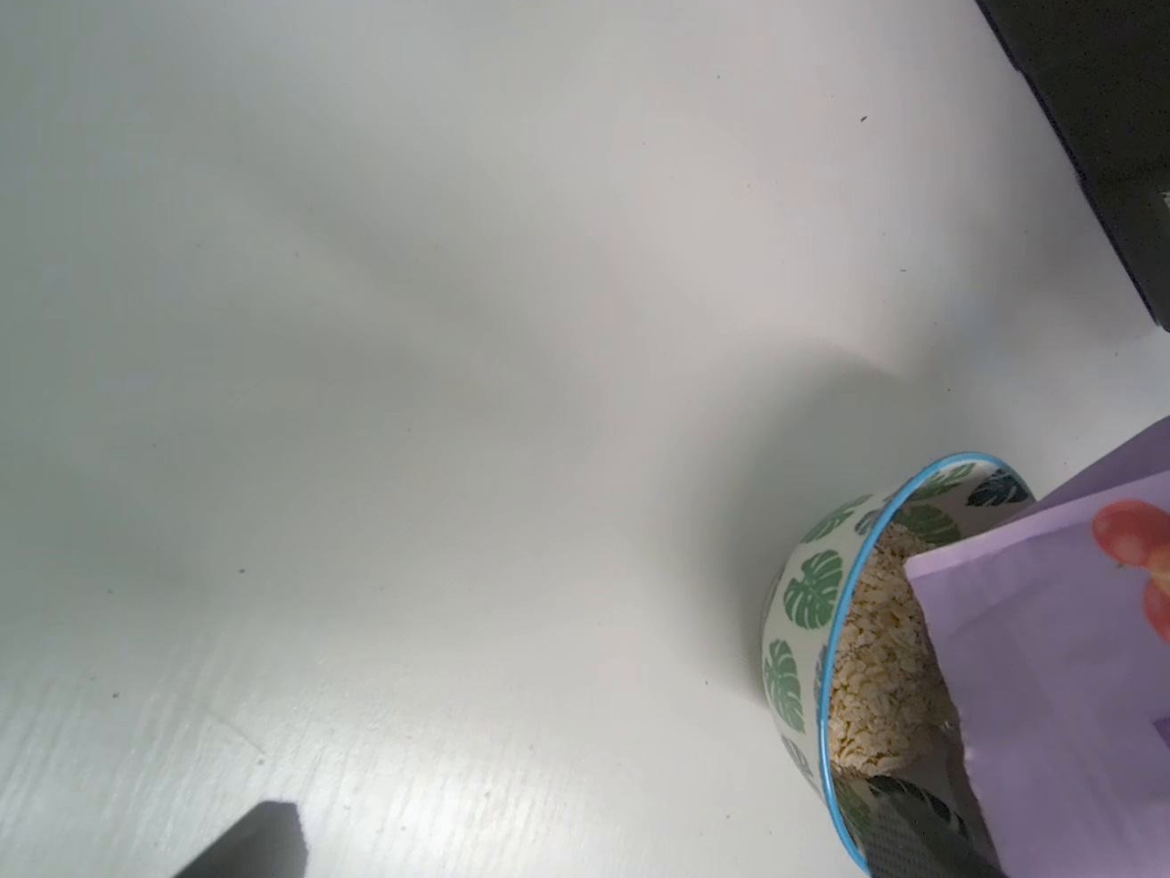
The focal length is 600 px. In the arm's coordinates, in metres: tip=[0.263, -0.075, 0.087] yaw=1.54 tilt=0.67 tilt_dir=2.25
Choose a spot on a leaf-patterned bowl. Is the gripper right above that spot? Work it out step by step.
Leaf-patterned bowl: at (968, 491)
Spot straight below the gripper: (440, 675)
Error right in the image: about 0.153 m
Error up in the image: about 0.044 m
Image right, in the arm's axes = (cos(yaw), sin(yaw)) = (cos(1.54), sin(1.54)) = (0.031, 1.000)
Image up, in the arm's axes = (-sin(yaw), cos(yaw)) = (-1.000, 0.031)
Move = error right * image right + error up * image up = 0.153 * (0.031, 1.000) + 0.044 * (-1.000, 0.031) = (-0.039, 0.154) m
Target = tip + move = (0.263, -0.075) + (-0.039, 0.154) = (0.224, 0.079) m
Distance to move = sqrt((-0.039)^2 + 0.154^2) = 0.159 m
Lined up (within 0.02 m)? 0.159 >= 0.02, so no
